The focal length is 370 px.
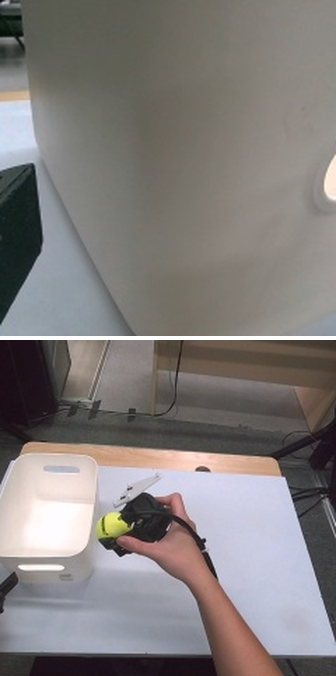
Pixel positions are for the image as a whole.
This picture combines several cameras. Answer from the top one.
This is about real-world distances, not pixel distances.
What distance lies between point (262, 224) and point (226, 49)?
55 mm

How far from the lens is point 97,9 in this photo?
9.9 centimetres

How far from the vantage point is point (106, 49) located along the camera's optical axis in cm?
10.6

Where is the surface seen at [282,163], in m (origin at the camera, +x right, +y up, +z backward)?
(0.031, 0.001, -0.100)

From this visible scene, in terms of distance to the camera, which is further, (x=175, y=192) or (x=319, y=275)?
(x=319, y=275)

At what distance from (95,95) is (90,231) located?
8.4 cm

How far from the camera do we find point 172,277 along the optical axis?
0.381 ft

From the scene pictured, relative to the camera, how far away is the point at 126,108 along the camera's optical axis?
10.0cm

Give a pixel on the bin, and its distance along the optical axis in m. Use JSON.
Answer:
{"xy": [182, 143], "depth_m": 0.092}

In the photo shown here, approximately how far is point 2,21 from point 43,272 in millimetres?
3377

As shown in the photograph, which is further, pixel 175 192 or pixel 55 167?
pixel 55 167

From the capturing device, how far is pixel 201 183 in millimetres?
97

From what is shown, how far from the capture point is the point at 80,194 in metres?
0.174

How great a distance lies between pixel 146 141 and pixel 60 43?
8.6 cm

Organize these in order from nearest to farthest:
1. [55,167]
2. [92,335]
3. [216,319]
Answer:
[216,319] < [92,335] < [55,167]

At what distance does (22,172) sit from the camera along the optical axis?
0.093m

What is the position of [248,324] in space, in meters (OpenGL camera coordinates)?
(0.032, -0.062, -0.144)

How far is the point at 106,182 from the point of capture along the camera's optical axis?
0.398 ft
